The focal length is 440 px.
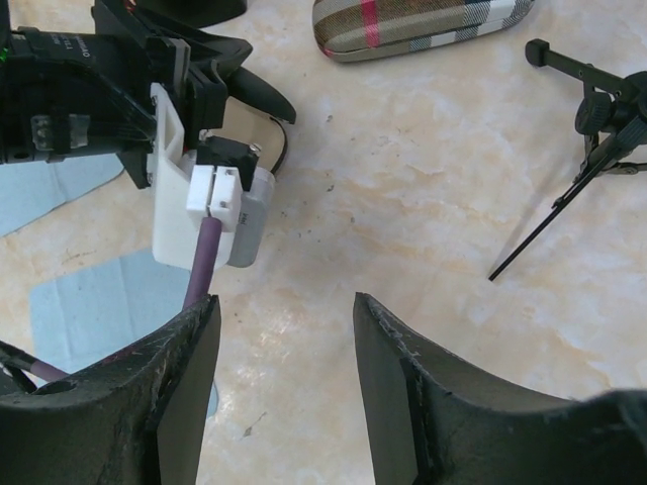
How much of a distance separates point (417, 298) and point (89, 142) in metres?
0.22

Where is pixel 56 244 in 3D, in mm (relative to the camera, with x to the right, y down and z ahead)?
(-222, 1, 348)

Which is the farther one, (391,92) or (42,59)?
(391,92)

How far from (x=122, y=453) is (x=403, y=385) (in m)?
0.05

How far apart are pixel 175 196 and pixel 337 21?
0.22 meters

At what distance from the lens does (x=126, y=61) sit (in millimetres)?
194

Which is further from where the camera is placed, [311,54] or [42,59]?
[311,54]

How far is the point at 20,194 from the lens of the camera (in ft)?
1.19

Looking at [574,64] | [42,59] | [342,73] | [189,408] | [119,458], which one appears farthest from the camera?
[342,73]

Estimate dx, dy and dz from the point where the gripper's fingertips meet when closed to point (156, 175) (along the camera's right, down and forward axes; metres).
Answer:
(-0.054, -0.048, 0.022)

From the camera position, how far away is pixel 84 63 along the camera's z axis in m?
0.18

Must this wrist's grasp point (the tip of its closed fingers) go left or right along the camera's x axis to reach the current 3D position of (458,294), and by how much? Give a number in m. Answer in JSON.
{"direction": "right", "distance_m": 0.103}

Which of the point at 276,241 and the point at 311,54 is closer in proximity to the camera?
the point at 276,241

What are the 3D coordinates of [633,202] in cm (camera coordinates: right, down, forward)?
(20.2, -2.6, 29.6)

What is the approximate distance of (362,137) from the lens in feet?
1.09

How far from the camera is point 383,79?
0.34 metres

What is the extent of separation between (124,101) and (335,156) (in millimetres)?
172

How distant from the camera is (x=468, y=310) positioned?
29.4cm

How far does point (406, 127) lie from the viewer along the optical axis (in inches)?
12.94

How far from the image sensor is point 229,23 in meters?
0.37

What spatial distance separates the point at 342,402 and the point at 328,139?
0.624ft

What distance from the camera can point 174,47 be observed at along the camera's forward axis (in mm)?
176

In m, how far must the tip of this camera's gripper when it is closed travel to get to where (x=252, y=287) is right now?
0.17

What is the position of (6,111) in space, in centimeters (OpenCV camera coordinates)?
(-12.9, -5.3, 16.9)

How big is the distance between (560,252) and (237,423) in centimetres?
24.6

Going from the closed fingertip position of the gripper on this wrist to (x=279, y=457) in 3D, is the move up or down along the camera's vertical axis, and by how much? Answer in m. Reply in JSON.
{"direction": "down", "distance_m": 0.122}

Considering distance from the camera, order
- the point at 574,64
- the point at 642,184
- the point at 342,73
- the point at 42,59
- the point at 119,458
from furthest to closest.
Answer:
the point at 342,73, the point at 642,184, the point at 574,64, the point at 42,59, the point at 119,458
